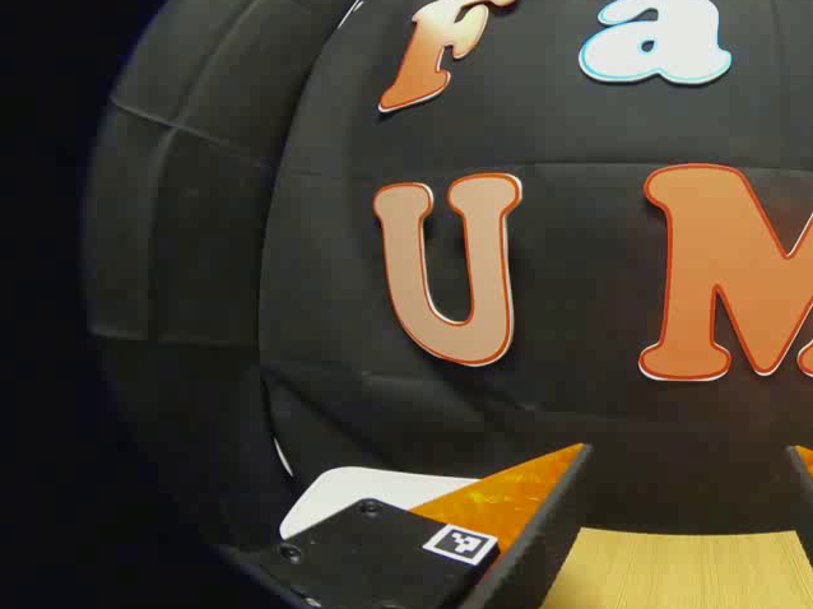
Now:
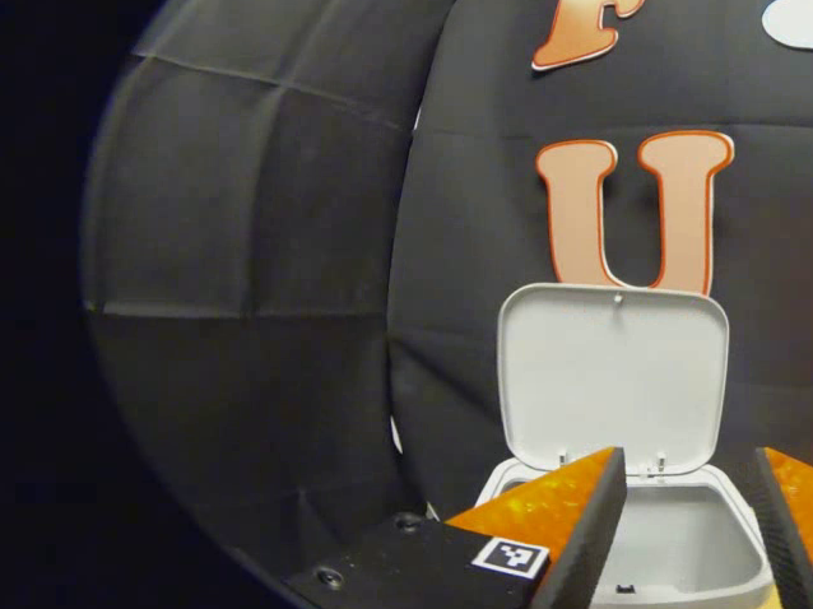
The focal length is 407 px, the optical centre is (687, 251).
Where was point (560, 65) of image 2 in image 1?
[400, 107]
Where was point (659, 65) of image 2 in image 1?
[483, 105]
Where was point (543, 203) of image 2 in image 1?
[379, 242]
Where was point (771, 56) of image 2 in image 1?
[583, 91]
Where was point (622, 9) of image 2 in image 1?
[458, 50]
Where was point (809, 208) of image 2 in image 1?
[603, 242]
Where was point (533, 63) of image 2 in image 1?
[379, 105]
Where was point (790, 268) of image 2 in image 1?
[587, 301]
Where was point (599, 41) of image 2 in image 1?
[434, 83]
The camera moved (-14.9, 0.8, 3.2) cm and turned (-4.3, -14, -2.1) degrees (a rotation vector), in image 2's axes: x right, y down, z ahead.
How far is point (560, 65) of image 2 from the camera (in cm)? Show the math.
Same point in image 1: (400, 107)
Lens distortion: too large to triangulate
Depth ≈ 67.2 cm
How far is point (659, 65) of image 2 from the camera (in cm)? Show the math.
Same point in image 1: (483, 105)
Lens distortion: too large to triangulate
Depth ≈ 62.4 cm
